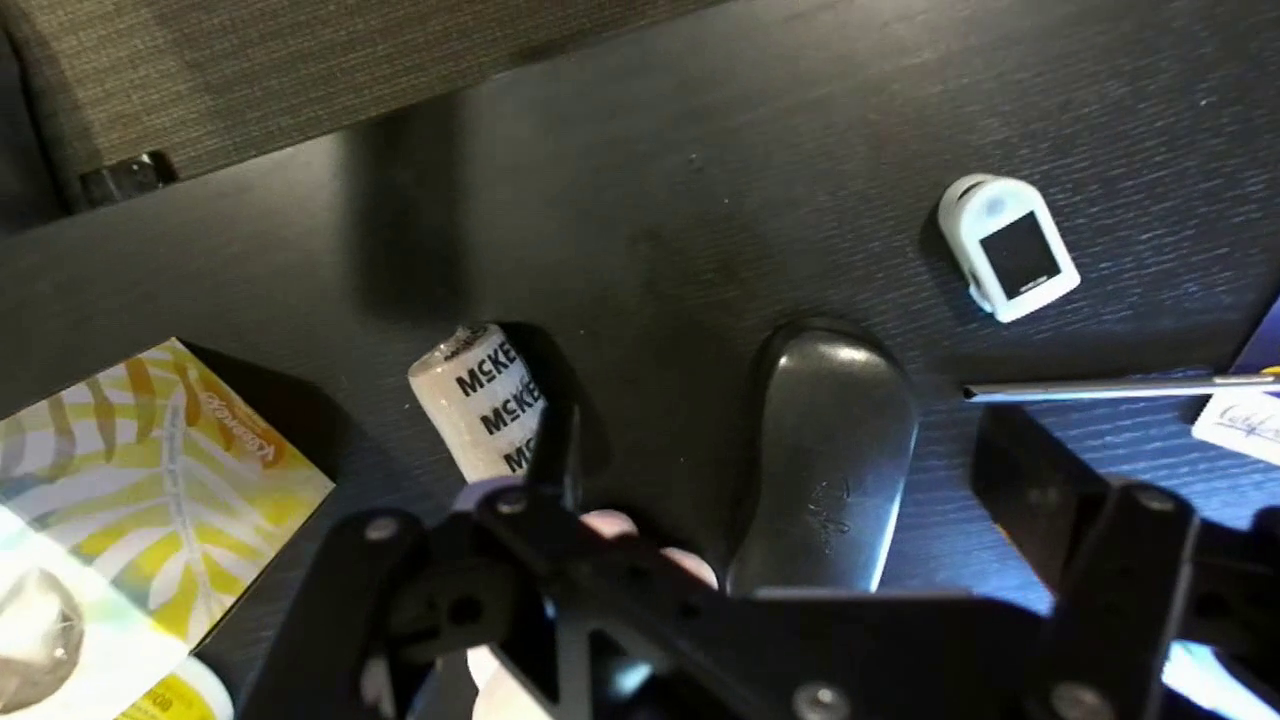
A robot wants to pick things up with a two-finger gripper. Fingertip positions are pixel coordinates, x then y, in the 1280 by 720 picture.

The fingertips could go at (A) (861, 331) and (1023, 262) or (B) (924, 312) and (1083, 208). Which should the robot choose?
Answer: B

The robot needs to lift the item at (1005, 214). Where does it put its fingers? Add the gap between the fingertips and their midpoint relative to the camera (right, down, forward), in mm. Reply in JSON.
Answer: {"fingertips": [[930, 269], [1050, 203]], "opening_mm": 57, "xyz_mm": [156, -57, 334]}

